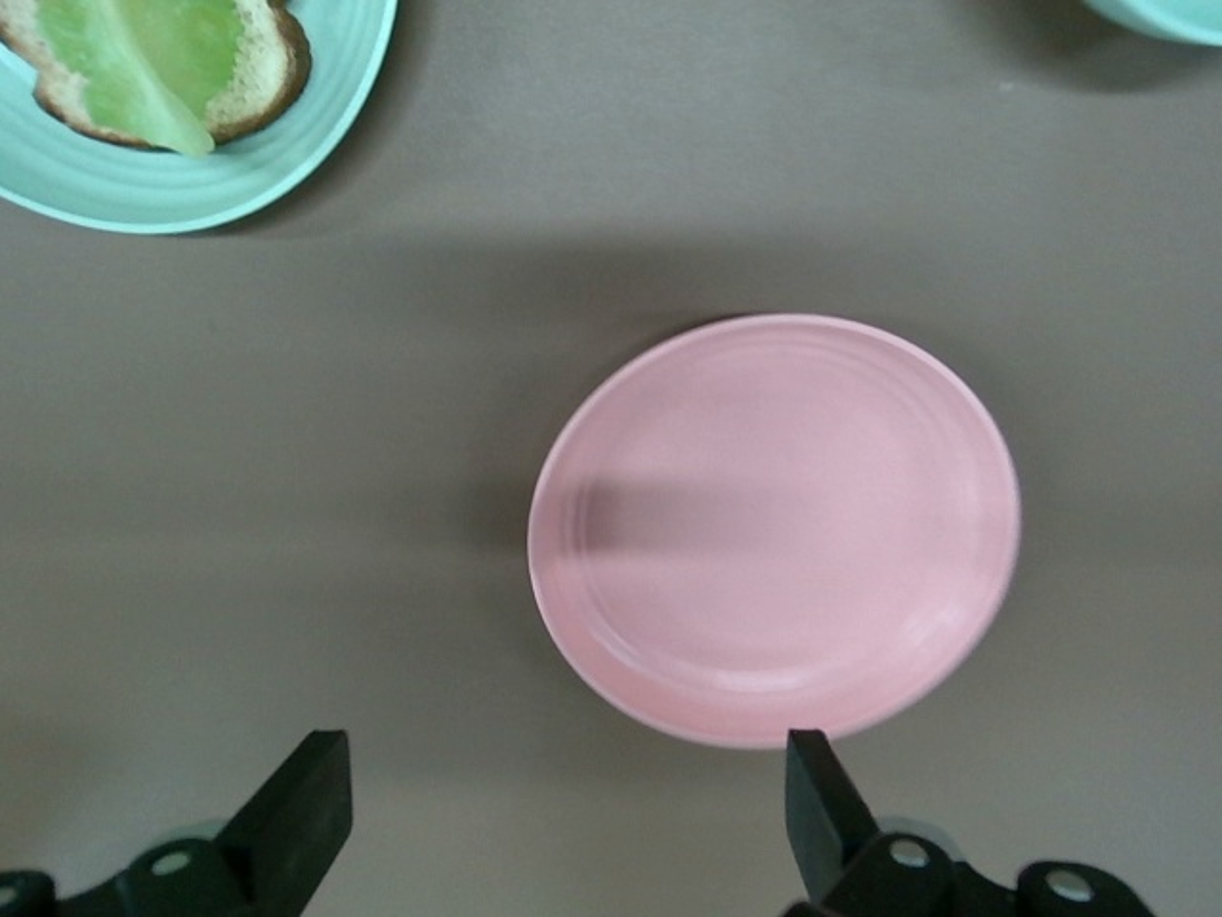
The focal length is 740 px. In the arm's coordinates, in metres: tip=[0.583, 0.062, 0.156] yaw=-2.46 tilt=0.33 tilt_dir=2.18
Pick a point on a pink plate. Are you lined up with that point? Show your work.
Pink plate: at (776, 526)
Where the gripper would land: (600, 463)
Error right in the picture ~ 0.075 m
Error up in the picture ~ -0.033 m
Picture right, in the arm's axes = (cos(yaw), sin(yaw)) = (cos(-2.46), sin(-2.46)) = (-0.777, -0.630)
Picture up, in the arm's axes = (-sin(yaw), cos(yaw)) = (0.630, -0.777)
Move = error right * picture right + error up * picture up = 0.075 * (-0.777, -0.630) + (-0.033) * (0.630, -0.777) = (-0.079, -0.022) m
Target = tip + move = (0.583, 0.062) + (-0.079, -0.022) = (0.504, 0.040) m
Distance to move = sqrt((-0.079)**2 + (-0.022)**2) = 0.082 m
Lined up (within 0.02 m)? 0.082 >= 0.02, so no
